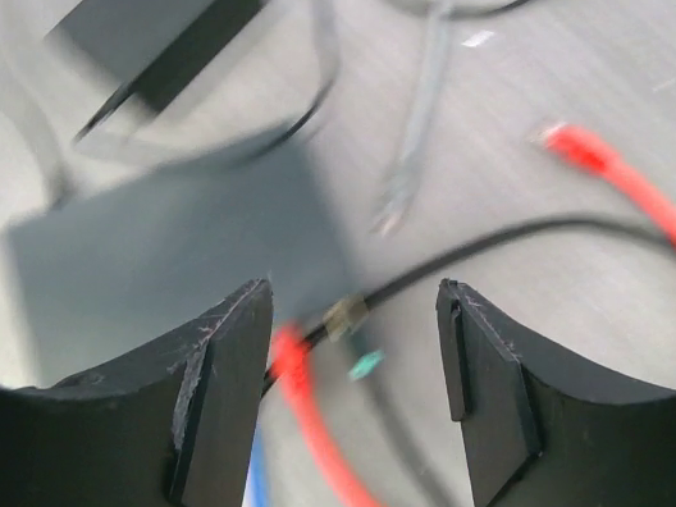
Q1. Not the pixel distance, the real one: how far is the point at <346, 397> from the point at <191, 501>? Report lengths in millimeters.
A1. 178

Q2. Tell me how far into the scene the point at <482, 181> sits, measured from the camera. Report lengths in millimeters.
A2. 272

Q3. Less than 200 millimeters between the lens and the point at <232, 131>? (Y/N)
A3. N

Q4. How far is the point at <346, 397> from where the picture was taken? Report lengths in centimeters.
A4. 26

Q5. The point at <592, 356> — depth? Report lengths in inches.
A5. 10

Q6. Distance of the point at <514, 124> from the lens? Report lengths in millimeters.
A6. 277

